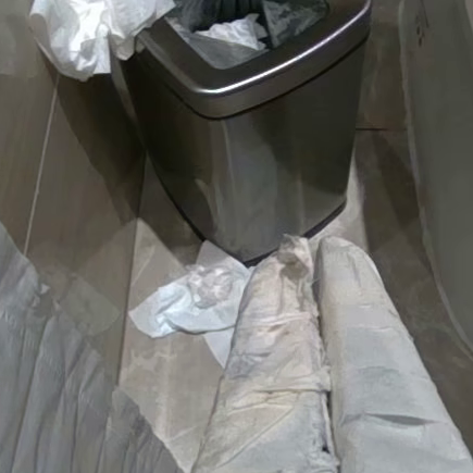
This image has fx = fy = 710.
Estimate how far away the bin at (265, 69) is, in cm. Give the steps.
Physical span ≈ 19.8 cm
Edge pixels: (126, 95), (362, 51)
Span in pixels = sqrt((362 - 126)^2 + (95 - 51)^2) = 240 px
Distance from the camera = focal length * physical span / span in pixels = 710 * 19.8 / 240 = 58.6 cm
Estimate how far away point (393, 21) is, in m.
0.882
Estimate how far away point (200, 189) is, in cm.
65.1
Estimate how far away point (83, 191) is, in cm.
62.2
